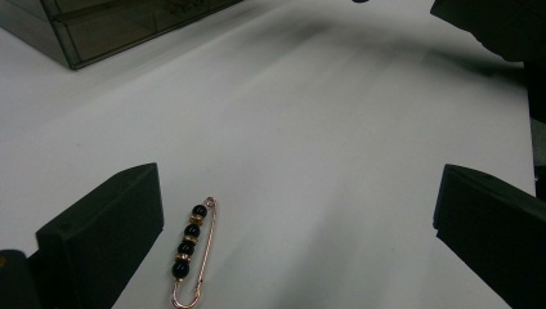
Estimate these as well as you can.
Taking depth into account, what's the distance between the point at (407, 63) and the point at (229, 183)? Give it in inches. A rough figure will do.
Estimated: 9 inches.

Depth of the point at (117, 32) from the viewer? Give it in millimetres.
The camera is 220 millimetres from the point at (117, 32).

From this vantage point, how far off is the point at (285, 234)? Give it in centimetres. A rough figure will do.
Its depth is about 15 centimetres.

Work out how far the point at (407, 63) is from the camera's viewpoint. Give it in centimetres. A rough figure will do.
About 29 centimetres from the camera.

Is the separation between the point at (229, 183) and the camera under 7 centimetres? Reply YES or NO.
NO.

